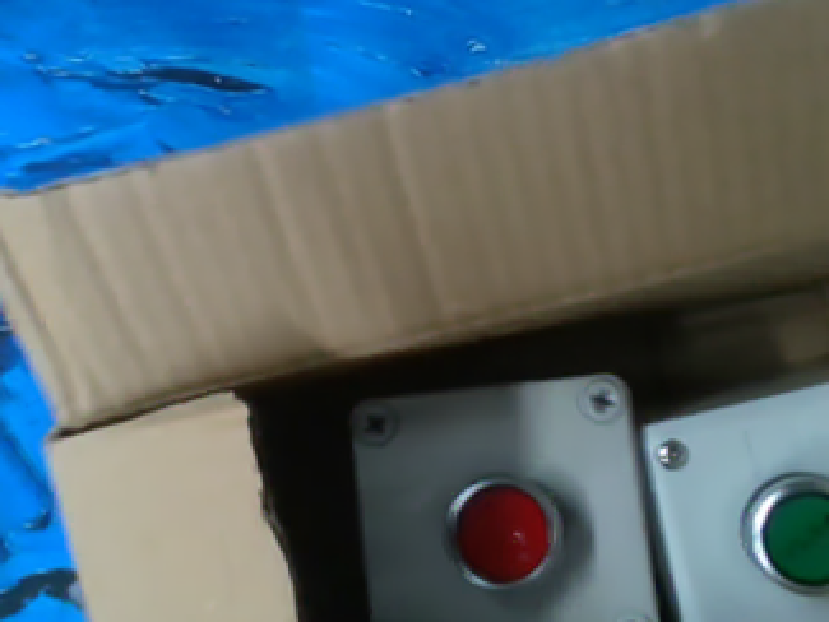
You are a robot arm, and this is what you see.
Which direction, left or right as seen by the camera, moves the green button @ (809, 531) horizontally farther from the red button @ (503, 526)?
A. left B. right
B.

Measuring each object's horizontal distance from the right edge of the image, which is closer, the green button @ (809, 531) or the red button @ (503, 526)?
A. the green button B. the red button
A.

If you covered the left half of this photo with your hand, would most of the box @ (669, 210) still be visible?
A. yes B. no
A.

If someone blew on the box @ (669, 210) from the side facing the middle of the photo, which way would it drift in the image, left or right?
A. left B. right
B.

